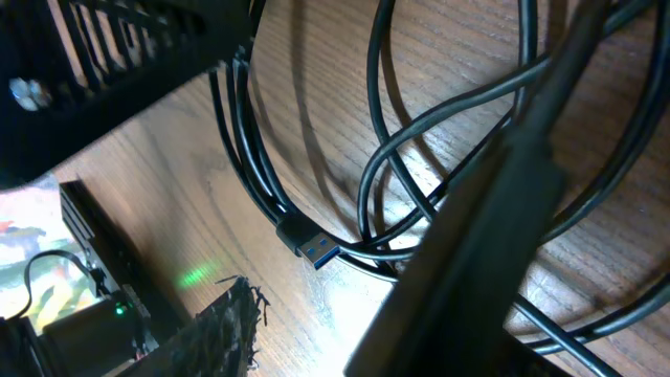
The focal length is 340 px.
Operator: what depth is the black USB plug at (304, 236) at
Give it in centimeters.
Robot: 13.8 cm
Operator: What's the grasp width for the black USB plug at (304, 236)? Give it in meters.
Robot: 0.014 m
